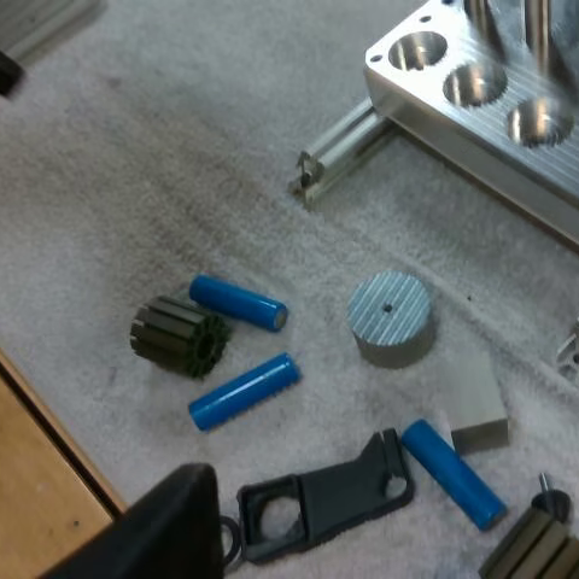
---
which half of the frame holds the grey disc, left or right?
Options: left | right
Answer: right
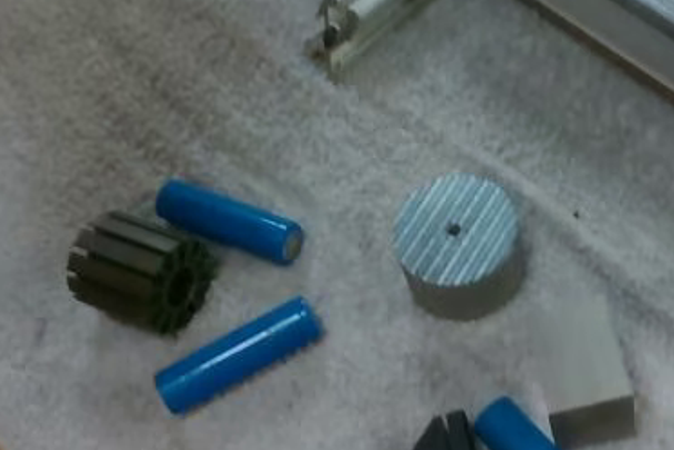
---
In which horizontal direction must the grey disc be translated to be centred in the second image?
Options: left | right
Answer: left
